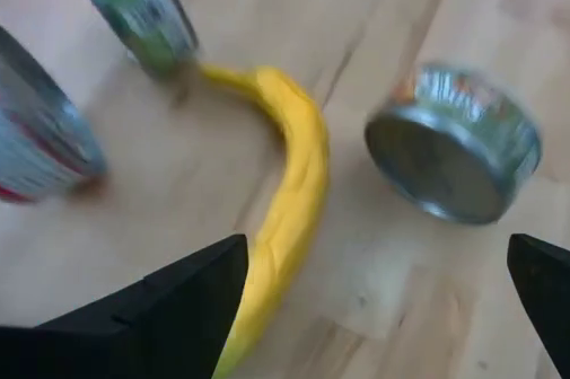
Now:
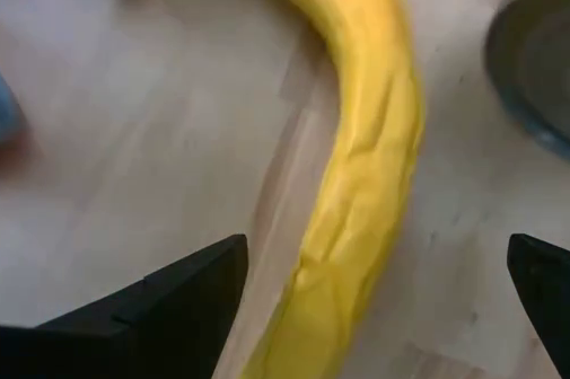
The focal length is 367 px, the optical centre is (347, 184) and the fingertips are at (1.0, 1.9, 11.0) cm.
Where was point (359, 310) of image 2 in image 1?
[284, 270]
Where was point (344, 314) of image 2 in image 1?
[275, 269]
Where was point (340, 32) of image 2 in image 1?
[288, 131]
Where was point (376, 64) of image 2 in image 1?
[303, 146]
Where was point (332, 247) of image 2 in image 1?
[272, 237]
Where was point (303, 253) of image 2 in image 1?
[256, 240]
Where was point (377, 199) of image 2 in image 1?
[298, 213]
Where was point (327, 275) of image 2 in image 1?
[267, 250]
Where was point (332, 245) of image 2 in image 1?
[272, 236]
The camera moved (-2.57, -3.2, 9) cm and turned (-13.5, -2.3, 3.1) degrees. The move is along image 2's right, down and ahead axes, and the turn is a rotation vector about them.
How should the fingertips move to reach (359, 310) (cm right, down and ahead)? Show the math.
In image 1: (284, 270)
Lens distortion: small
With the camera's turn undone = (284, 270) rotated by (13.5, 2.3, -3.1) degrees = (303, 185)
Parallax in y = 185 - 310 = -125 px
Pixels from centre = 185 - 184 = 1 px
Depth = (focal length * move down - pixels from centre * move ahead) / parallax = (367 * (-3.2) - 1 * 9) / (-125) = (-1174.4 - 9) / (-125) = -1183.4 / (-125) = 9.5 cm
Right of the camera = (x - centre x) * depth / focal length = (359 - 347) * 9.5 / 367 = 0.3 cm
Down from the camera = (y - centre y) * depth / focal length = (310 - 184) * 9.5 / 367 = 3.3 cm
From the fingertips = (right, down, depth) - fingertips = (0.3, 3.3, 9.5) - (1.0, 1.9, 11.0) = (-0.7, 1.4, -1.5) cm
Would the fingertips close on that exact spot? yes
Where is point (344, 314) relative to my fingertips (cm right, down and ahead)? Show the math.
In image 1: (275, 269)
Lens distortion: small
With the camera's turn undone = (275, 269) rotated by (13.5, 2.3, -3.1) degrees = (294, 184)
Parallax in y = 184 - 314 = -130 px
Pixels from centre = 184 - 184 = 0 px
Depth = (focal length * move down - pixels from centre * move ahead) / parallax = (367 * (-3.2) - 0 * 9) / (-130) = (-1174.4 - 0) / (-130) = -1174.4 / (-130) = 9.0 cm
Right of the camera = (x - centre x) * depth / focal length = (344 - 347) * 9.0 / 367 = -0.1 cm
Down from the camera = (y - centre y) * depth / focal length = (314 - 184) * 9.0 / 367 = 3.2 cm
From the fingertips = (right, down, depth) - fingertips = (-0.1, 3.2, 9.0) - (1.0, 1.9, 11.0) = (-1.1, 1.3, -2.0) cm
Would the fingertips close on that exact spot? yes
